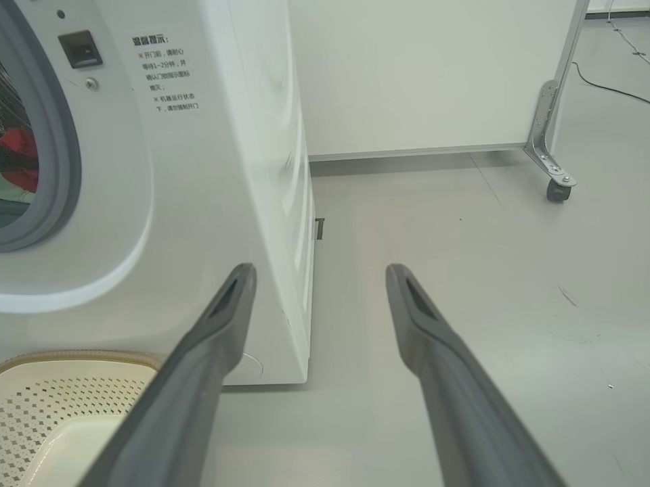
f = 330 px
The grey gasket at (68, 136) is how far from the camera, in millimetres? 225
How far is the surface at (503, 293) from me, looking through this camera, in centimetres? 58
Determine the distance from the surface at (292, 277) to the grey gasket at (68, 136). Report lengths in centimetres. 24
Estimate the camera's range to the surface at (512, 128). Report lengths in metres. 0.80
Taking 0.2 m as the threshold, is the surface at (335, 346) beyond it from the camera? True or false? true
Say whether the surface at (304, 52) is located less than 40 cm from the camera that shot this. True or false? false
